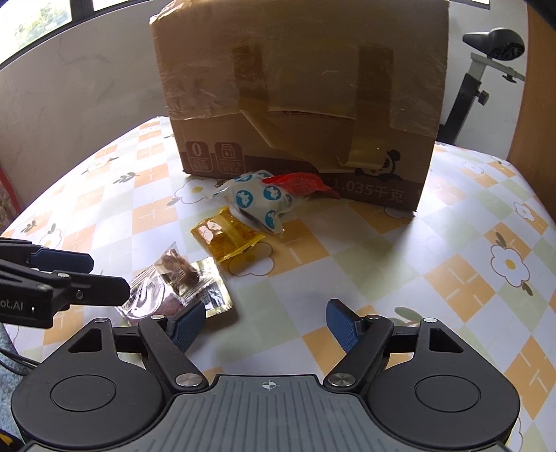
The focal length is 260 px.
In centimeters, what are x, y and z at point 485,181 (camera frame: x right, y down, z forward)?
(32.8, -9.0, 27.9)

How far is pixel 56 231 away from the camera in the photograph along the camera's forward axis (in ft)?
0.895

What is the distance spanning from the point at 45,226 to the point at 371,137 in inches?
17.07

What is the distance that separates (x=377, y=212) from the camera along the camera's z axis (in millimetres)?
241

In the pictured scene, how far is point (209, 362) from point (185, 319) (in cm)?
6.6

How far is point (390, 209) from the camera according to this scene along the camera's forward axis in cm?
24.2

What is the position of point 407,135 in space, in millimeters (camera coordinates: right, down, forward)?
(120, -91, 187)

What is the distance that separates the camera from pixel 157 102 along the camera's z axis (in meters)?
0.987

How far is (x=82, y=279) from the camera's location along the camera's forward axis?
0.381 feet

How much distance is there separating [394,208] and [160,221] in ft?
0.801

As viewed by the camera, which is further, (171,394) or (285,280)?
(285,280)

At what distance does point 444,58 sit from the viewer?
0.418 feet

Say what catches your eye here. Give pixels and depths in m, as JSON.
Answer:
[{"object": "red packet", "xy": [299, 183], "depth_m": 0.211}, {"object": "exercise bike", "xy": [466, 97], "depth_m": 0.585}, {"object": "yellowish packet", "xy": [215, 296], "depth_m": 0.182}, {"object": "taped cardboard box", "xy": [302, 97], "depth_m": 0.199}, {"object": "white-and-blue packet", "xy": [259, 200], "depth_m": 0.221}, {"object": "flower-check tablecloth", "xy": [417, 261], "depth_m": 0.191}]

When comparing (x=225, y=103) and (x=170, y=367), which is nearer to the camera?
(x=170, y=367)

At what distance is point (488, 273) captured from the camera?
0.552ft

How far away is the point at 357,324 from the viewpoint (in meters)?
0.094

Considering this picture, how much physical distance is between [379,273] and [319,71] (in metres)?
0.170

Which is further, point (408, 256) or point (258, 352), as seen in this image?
point (408, 256)
